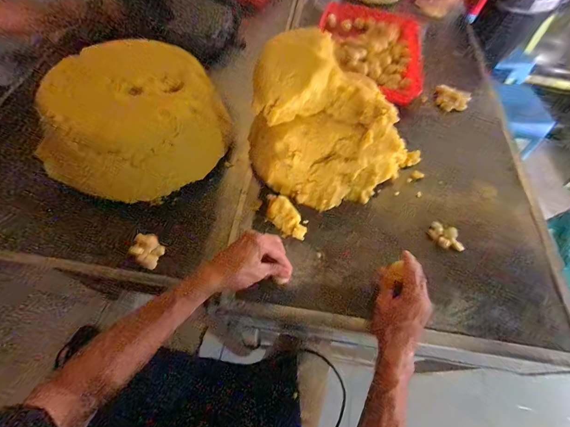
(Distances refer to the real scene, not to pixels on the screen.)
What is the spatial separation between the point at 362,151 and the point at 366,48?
1.533 feet

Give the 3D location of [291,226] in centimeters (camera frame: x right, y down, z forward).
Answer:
(1.2, 2.4, 54.2)

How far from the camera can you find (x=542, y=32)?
4.855 feet

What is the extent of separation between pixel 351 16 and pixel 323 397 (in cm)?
104.9

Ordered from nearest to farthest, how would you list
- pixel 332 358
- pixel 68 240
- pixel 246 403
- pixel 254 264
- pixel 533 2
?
pixel 254 264 → pixel 68 240 → pixel 246 403 → pixel 332 358 → pixel 533 2

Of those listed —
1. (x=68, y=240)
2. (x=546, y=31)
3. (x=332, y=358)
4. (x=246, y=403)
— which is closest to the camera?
(x=68, y=240)

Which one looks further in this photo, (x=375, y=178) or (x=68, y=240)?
(x=375, y=178)

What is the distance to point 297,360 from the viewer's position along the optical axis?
23.17 inches

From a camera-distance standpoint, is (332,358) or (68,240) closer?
(68,240)

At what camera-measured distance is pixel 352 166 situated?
0.540 m

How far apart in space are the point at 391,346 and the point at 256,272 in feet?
0.733

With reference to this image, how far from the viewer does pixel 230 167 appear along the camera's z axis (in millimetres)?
635

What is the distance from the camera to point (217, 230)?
0.557 m

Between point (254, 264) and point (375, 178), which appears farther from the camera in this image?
point (375, 178)

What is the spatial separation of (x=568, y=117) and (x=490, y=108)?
4.469 feet

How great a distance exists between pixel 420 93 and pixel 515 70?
112.9 centimetres

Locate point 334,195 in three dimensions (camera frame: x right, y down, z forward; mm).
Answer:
(100, -37, 583)

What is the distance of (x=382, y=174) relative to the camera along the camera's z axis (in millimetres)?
598

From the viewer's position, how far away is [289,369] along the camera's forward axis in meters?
0.572

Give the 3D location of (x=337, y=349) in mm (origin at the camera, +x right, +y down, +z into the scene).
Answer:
(117, 302, 639)

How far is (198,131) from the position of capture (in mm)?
682

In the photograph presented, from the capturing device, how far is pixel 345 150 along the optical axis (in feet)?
1.751

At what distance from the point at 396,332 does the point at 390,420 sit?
0.362ft
